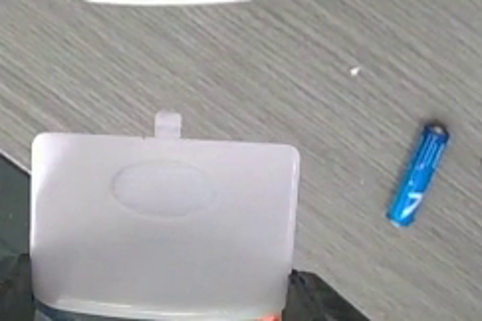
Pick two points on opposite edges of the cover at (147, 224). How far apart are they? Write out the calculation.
Actual span: about 4.9 cm
Opposite edges: (31, 192), (291, 265)
Span in the image = sqrt((291 - 31)^2 + (265 - 192)^2) = 270 px
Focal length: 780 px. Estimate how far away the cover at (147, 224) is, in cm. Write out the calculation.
Distance = focal length * actual span / span in the image = 780 * 4.9 / 270 = 14.2 cm
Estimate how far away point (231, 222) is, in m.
0.140
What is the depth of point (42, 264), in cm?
14.2
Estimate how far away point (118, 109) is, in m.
0.330
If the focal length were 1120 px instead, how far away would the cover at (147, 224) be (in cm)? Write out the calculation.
Distance = focal length * actual span / span in the image = 1120 * 4.9 / 270 = 20.3 cm
